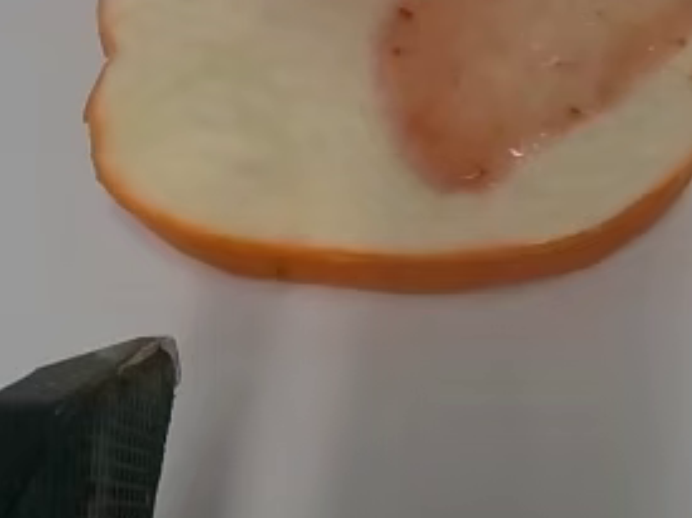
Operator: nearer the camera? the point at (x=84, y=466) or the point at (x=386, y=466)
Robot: The point at (x=84, y=466)
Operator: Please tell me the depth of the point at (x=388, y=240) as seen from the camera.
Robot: Around 142 millimetres
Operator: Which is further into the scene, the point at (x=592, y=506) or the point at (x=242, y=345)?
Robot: The point at (x=242, y=345)
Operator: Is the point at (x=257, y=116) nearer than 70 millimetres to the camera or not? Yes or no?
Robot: No
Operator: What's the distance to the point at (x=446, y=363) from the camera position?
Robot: Around 145 millimetres
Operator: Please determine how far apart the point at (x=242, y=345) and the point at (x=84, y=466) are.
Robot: Around 73 millimetres
